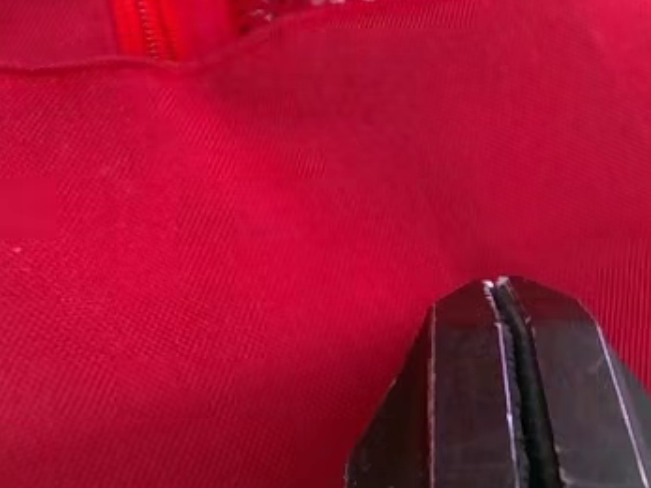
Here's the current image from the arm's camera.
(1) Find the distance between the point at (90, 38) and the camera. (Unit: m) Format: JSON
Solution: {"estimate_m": 0.118}
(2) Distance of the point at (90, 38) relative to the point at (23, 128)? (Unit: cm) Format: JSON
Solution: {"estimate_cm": 2.0}
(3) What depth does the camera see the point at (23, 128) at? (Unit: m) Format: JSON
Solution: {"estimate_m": 0.108}
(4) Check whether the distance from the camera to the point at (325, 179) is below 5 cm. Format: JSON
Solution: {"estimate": false}
